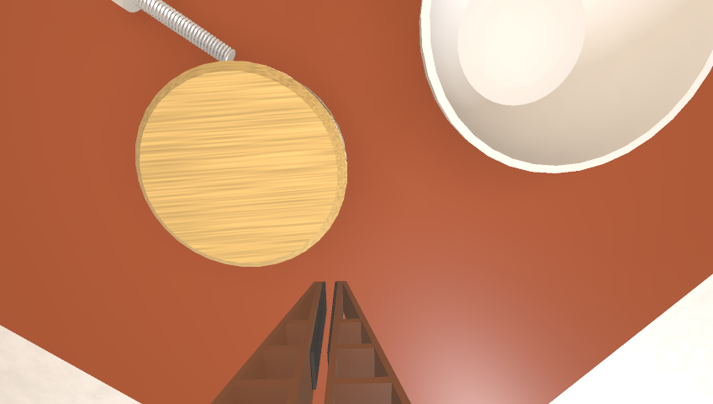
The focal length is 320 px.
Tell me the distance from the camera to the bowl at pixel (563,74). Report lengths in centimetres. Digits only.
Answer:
15.1
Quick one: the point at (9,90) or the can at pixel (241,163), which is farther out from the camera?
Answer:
point at (9,90)
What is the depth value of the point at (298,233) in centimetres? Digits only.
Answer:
13.5
